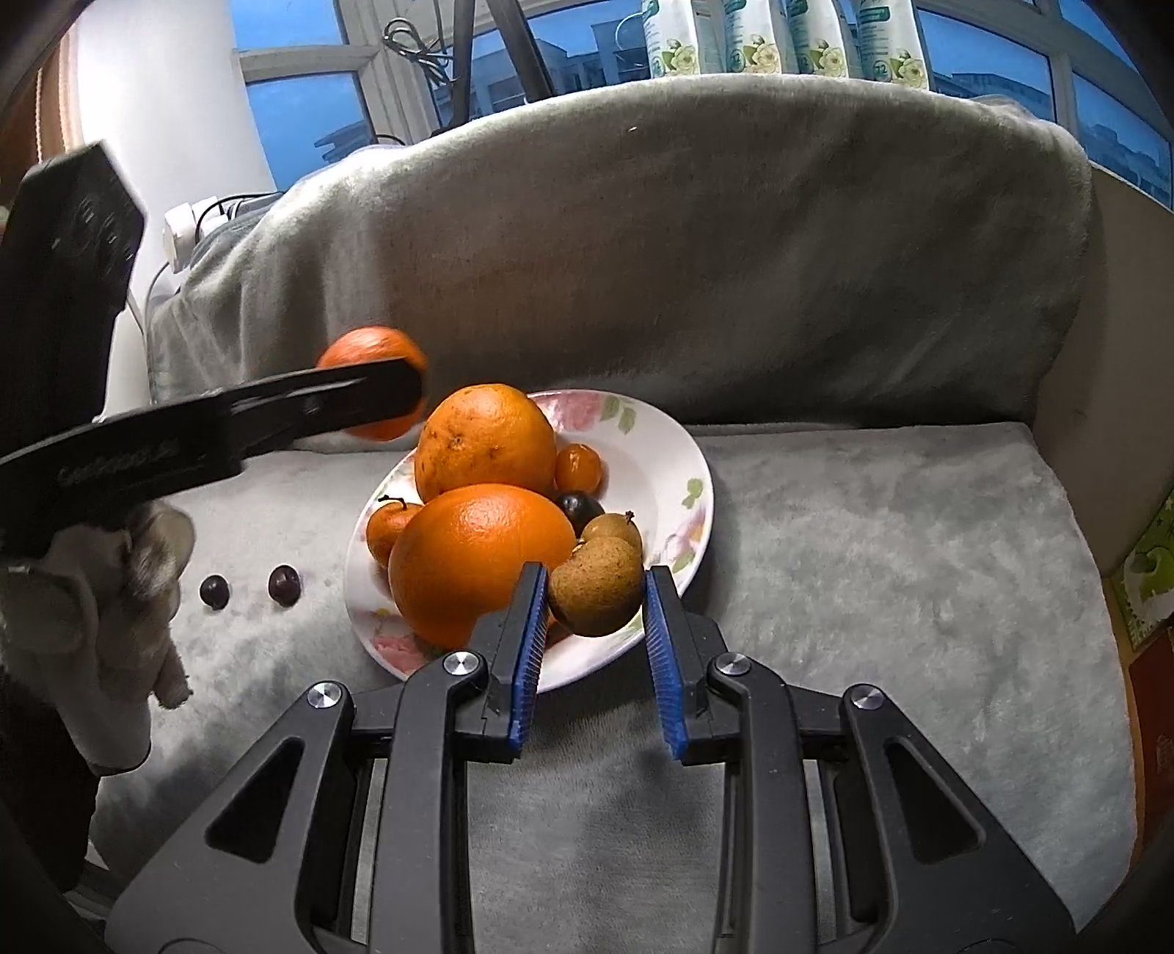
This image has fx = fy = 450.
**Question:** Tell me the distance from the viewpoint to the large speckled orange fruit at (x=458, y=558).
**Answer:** 143 millimetres

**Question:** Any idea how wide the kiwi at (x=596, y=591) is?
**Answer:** 27 millimetres

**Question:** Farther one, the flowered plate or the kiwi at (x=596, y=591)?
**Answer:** the flowered plate

